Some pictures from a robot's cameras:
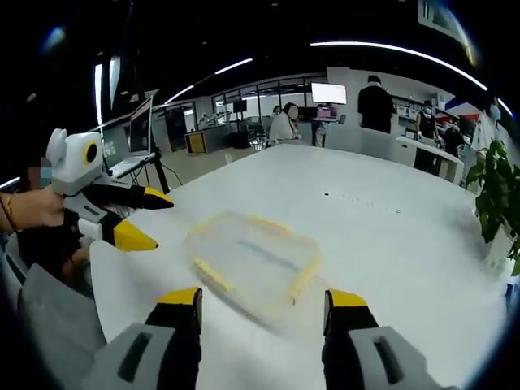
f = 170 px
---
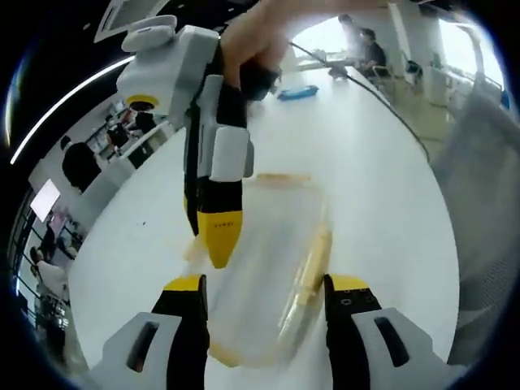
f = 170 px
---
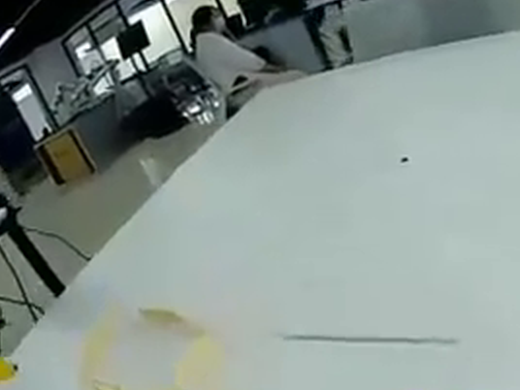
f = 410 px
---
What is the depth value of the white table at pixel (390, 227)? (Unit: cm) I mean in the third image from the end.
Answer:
30
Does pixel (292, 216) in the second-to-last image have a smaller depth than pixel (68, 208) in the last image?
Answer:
yep
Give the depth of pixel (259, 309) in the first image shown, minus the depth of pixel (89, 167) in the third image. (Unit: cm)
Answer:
-415
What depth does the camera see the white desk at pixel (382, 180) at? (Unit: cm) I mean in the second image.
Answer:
21
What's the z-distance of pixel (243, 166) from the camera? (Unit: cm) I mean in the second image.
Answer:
10
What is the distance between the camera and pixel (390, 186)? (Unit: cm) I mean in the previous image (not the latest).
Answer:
20
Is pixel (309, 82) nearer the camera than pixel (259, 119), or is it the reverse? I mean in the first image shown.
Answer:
pixel (309, 82)
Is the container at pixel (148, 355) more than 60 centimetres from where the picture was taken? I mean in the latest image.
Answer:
nope
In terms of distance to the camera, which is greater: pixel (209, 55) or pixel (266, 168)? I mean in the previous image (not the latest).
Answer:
pixel (266, 168)
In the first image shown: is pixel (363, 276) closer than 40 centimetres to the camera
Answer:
yep
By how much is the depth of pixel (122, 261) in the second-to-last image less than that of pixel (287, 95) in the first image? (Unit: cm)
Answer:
371
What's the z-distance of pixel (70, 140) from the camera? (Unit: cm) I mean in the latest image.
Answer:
425
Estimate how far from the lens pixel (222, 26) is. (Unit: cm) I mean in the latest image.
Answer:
239
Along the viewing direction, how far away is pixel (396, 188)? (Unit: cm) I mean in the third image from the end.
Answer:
46
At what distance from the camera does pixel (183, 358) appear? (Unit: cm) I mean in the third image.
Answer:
35
